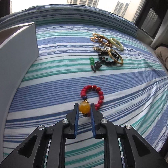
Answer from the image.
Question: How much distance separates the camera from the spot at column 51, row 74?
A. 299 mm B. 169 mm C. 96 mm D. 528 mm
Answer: B

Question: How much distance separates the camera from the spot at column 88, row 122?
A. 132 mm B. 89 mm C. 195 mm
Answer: A

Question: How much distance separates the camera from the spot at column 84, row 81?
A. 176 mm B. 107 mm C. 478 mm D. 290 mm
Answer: A

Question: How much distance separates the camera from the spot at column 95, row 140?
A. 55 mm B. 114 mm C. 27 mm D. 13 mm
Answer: B

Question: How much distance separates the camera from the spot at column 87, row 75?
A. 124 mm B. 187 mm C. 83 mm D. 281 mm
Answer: B

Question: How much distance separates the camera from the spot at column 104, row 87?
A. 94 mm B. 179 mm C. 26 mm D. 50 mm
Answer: B

